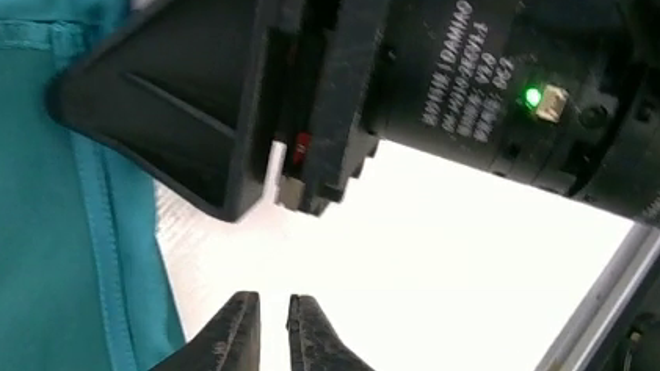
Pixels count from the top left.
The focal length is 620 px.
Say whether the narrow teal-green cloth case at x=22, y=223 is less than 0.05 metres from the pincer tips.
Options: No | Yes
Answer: No
